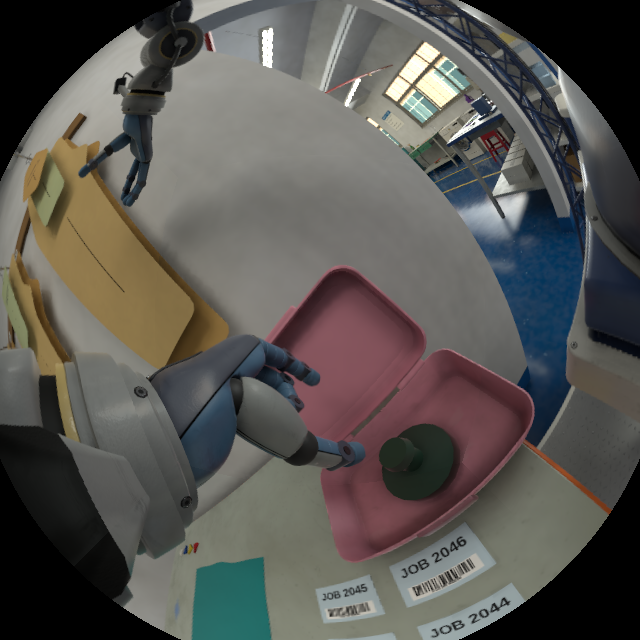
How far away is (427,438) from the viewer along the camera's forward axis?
158mm

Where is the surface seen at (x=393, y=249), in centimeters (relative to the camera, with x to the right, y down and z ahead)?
(13.9, -13.4, 36.7)

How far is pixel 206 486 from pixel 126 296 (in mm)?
565

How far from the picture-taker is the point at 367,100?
3.16 m

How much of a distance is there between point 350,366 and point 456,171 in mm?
4949

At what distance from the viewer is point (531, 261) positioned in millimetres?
859

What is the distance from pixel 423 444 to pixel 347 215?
1.169 ft

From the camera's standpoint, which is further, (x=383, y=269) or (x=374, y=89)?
(x=374, y=89)

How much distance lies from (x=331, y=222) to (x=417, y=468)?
1.202 ft

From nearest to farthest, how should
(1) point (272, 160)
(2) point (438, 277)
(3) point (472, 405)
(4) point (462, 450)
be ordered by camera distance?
(4) point (462, 450), (3) point (472, 405), (1) point (272, 160), (2) point (438, 277)

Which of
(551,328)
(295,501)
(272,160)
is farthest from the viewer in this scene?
(551,328)

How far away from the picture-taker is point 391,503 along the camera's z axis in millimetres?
147

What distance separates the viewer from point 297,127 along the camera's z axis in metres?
0.28

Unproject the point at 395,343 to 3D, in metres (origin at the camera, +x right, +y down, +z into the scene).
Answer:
(0.089, 0.028, 0.236)

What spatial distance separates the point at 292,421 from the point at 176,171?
45.5 centimetres

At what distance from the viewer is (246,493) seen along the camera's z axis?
1.180ft

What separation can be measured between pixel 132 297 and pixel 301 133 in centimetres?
41.7

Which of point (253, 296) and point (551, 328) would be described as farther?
point (551, 328)

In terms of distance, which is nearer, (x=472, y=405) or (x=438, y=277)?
(x=472, y=405)

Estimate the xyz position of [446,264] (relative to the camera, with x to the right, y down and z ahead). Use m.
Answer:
(0.278, -0.122, 0.394)

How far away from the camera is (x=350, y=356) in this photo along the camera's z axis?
239 mm

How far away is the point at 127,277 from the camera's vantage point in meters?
0.23

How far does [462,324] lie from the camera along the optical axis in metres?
0.44
